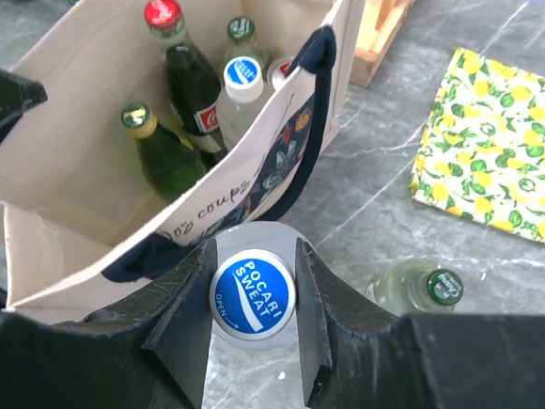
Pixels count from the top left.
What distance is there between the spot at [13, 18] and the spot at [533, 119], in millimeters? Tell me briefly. As the crow flies, the spot at [13, 18] to the spot at [533, 119] is 801 millimeters.
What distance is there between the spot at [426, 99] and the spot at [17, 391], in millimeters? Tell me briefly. As the crow flies, the spot at [426, 99] to the spot at [17, 391] is 556 millimeters.
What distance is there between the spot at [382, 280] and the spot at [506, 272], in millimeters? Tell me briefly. As the crow flies, the spot at [382, 280] to the spot at [506, 272] is 195 millimeters.
